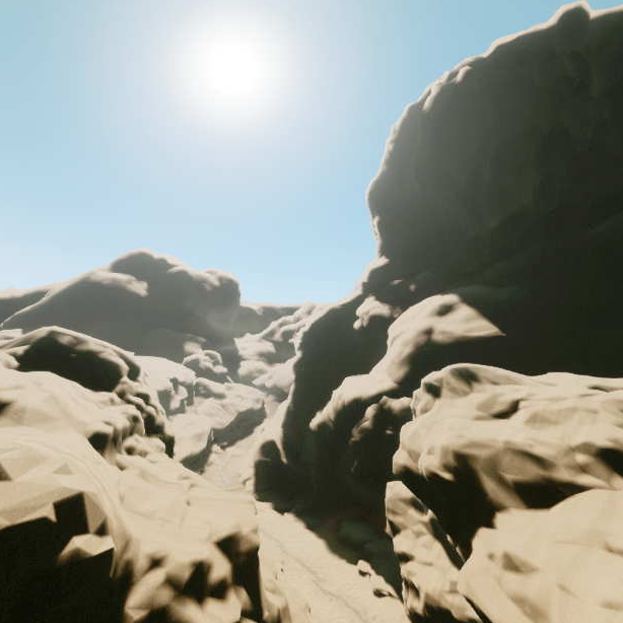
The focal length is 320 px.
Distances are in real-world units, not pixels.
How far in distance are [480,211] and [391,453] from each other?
25507 mm

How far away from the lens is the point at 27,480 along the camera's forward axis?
4660 millimetres

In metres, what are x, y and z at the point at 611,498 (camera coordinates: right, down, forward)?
(7.23, 4.52, 7.77)

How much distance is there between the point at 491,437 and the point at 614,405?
3551 mm

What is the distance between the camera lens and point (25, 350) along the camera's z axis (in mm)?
9834

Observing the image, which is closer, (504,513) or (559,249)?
(504,513)

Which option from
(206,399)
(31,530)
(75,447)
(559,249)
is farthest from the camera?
(206,399)

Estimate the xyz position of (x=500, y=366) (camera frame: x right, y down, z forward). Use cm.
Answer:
(1146, 337, 1959)

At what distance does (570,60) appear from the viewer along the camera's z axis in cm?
2948

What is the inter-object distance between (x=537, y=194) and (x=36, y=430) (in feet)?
121

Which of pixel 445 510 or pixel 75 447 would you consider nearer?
pixel 75 447

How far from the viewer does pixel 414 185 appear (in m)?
35.7

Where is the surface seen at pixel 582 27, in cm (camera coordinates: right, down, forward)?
(2451, -2557, 2942)

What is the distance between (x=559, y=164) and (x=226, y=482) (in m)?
44.3

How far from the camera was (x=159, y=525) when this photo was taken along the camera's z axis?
7.18 metres

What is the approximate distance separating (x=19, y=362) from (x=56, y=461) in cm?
623

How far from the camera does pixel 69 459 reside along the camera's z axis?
5.39 meters

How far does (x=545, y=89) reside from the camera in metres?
28.3

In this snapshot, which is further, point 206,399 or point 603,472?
point 206,399

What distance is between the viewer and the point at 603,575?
6120 mm

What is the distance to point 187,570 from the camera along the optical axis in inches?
249

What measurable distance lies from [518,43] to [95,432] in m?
43.9

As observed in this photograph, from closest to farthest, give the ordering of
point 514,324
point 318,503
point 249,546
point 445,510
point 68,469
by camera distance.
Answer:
point 68,469, point 249,546, point 445,510, point 514,324, point 318,503
